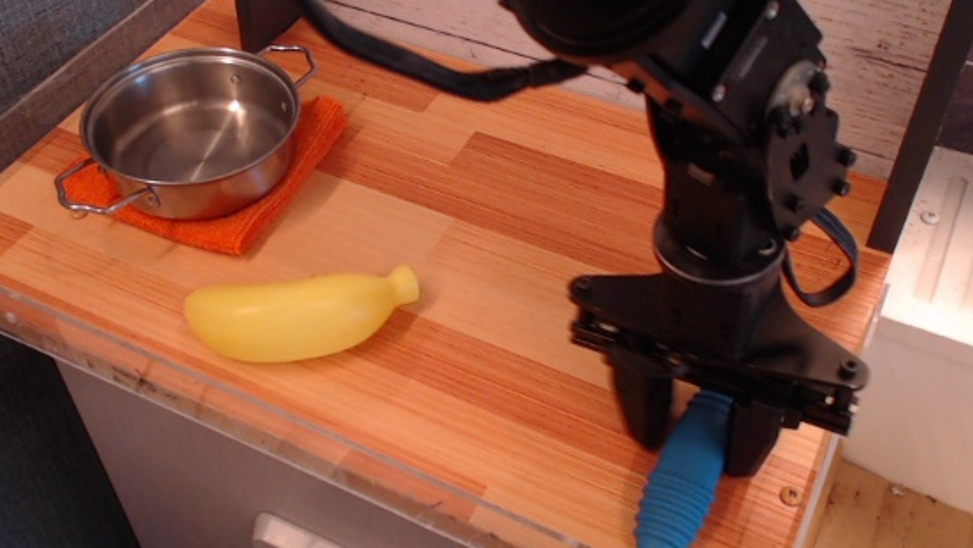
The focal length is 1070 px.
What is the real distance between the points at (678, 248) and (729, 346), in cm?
4.3
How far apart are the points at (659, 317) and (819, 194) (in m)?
0.08
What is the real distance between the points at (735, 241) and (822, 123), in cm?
4.3
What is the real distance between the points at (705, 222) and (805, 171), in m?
0.03
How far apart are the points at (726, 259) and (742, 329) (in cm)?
3.4
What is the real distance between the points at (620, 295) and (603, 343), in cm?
2.6
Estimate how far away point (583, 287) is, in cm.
38.1
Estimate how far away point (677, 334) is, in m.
0.36
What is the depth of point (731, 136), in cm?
31.1
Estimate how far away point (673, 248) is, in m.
0.33
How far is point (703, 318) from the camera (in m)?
0.34
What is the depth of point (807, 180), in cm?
29.9
